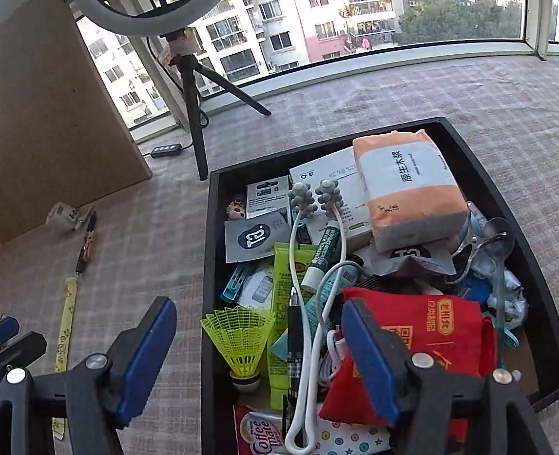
Prompt: What depth does the camera see the tissue pack at (cm)?
Response: 23.3 cm.

Prompt: What distance separates point <72, 342> from the camera (cm)?
Response: 33.2 cm.

Prompt: Which sits in front relative to the camera, the red pouch at <427, 336> or point <96, 184>?
Response: The red pouch at <427, 336>.

